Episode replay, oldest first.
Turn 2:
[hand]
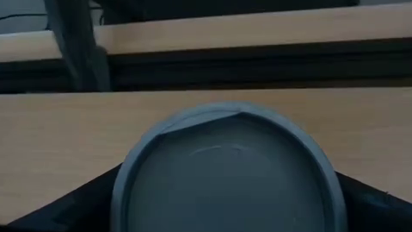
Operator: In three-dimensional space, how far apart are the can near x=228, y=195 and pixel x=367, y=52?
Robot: I get 4.9 inches.
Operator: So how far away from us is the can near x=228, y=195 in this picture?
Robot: Around 3.1 inches.
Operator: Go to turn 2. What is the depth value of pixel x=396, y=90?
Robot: Depth: 5.0 inches.
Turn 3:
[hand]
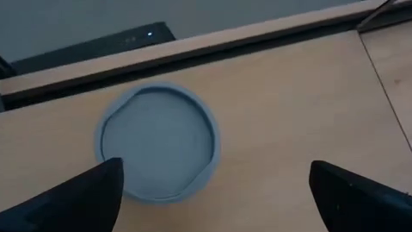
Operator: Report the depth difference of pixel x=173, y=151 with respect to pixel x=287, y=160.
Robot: Roughly -2.8 inches.
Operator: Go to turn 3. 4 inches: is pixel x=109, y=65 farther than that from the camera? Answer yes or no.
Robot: Yes.
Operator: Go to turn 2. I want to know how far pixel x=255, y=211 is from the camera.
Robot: That's 3.1 inches.
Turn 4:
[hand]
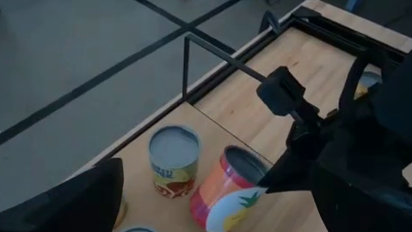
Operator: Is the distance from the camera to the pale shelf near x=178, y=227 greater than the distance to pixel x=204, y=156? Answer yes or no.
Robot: No.
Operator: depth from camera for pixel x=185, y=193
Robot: It's about 14.9 inches away.
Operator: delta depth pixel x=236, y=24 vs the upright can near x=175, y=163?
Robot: Just about 76.1 inches.
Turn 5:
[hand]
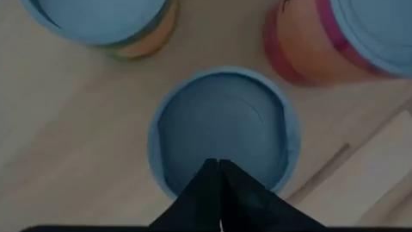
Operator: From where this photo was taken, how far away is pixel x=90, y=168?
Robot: I'd say 6.9 inches.
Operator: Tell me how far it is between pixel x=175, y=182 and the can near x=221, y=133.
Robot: 1.1 inches or so.
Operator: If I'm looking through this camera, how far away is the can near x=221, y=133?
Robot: 4.7 inches.
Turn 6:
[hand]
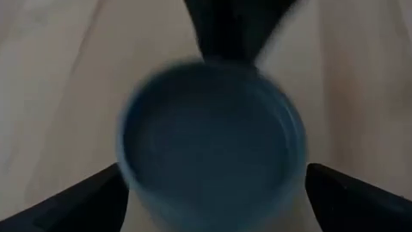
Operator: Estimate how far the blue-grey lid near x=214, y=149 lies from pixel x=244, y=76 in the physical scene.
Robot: roughly 1.1 inches
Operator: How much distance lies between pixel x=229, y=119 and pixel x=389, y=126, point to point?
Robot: Best guess: 3.5 inches.
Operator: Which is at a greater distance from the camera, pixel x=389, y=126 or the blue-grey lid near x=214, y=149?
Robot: Pixel x=389, y=126.
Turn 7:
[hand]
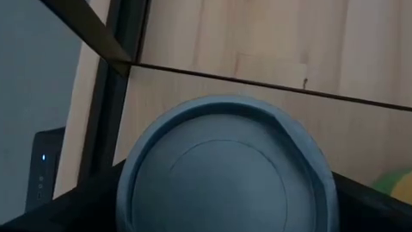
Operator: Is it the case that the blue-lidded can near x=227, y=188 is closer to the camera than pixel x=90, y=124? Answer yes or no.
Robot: Yes.
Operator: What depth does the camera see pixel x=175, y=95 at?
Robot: 5.3 inches from the camera.
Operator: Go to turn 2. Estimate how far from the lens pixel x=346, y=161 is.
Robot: 5.2 inches from the camera.
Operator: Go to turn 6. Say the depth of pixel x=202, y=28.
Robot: Somewhere near 4.1 inches.
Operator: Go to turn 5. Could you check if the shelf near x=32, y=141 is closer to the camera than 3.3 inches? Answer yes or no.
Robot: No.
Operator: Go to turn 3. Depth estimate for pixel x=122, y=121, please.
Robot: The camera is 5.7 inches from pixel x=122, y=121.
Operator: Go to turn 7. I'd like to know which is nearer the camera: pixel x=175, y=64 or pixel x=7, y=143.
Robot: Going with pixel x=175, y=64.
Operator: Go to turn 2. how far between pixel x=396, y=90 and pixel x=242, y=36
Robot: Around 3.3 inches, point to point.
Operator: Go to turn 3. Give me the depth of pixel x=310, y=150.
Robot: It's about 8.9 inches away.
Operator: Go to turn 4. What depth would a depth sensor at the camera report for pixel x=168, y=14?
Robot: About 90.7 inches from the camera.
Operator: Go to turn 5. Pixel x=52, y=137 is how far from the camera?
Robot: It's roughly 6.8 inches from the lens.
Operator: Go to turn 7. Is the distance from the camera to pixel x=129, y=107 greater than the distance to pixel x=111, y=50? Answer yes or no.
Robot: Yes.
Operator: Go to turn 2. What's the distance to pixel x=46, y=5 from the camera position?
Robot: Maybe 5.7 inches.
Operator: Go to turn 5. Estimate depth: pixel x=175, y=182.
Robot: I'd say 4.7 inches.
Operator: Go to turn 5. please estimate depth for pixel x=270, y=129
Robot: It's about 4.8 inches away.
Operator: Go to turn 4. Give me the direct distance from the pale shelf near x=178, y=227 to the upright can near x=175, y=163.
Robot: Straight line: 3.6 inches.
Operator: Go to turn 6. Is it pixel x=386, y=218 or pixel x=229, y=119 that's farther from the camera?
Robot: Farther: pixel x=229, y=119
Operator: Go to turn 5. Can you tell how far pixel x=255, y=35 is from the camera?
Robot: Pixel x=255, y=35 sits about 6.8 inches away.
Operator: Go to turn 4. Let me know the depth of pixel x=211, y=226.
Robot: I'd estimate 12.3 inches.
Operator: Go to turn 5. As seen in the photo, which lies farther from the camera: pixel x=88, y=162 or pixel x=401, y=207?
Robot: The more distant is pixel x=401, y=207.
